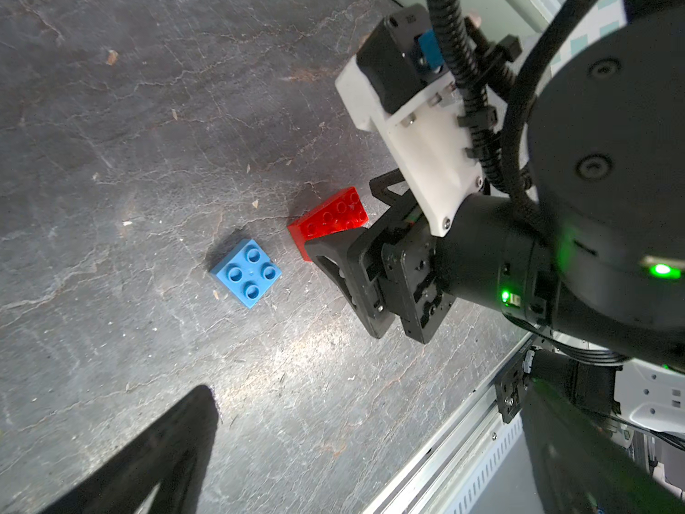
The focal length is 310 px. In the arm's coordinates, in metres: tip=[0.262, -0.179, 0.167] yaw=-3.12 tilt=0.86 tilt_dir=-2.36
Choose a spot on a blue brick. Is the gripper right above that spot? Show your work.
Blue brick: at (248, 274)
Spot straight below the gripper: (223, 325)
Offset right in the picture ≈ 0.009 m
Offset up in the picture ≈ 0.033 m
Picture right, in the arm's axes = (cos(yaw), sin(yaw)) = (cos(-3.12), sin(-3.12)) = (-1.000, -0.022)
Picture up, in the arm's axes = (-sin(yaw), cos(yaw)) = (0.022, -1.000)
Move = offset right · picture right + offset up · picture up = 0.009 · (-1.000, -0.022) + 0.033 · (0.022, -1.000) = (-0.008, -0.033) m
New position = tip + move = (0.262, -0.179) + (-0.008, -0.033) = (0.254, -0.212) m
Distance to move = √((-0.008)² + (-0.033)²) = 0.034 m
Lined up (within 0.02 m)? 0.034 ≥ 0.02, so no
